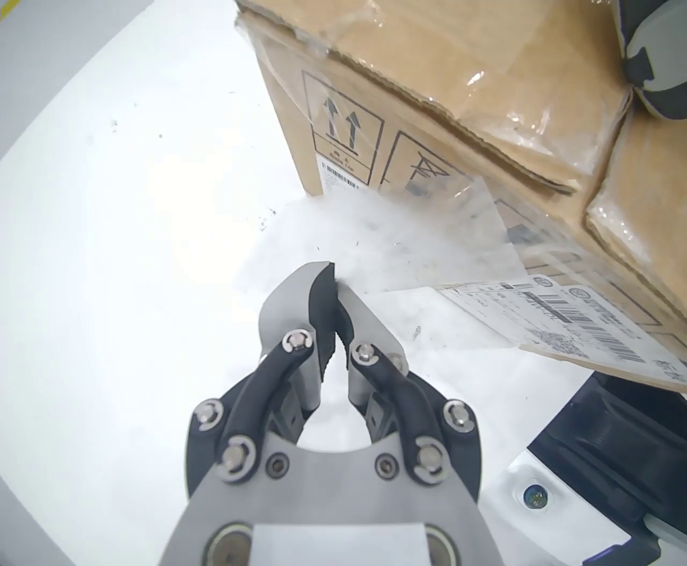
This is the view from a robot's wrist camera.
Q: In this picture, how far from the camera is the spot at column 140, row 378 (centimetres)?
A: About 24 centimetres from the camera.
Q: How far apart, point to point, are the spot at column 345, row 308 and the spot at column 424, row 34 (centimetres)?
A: The distance is about 9 centimetres.
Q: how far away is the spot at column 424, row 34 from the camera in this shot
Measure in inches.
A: About 3 inches.
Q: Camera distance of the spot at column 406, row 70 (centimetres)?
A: The depth is 7 centimetres.
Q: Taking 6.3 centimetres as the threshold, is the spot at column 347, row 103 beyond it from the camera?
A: Yes
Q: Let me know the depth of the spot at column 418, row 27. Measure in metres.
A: About 0.07 metres.
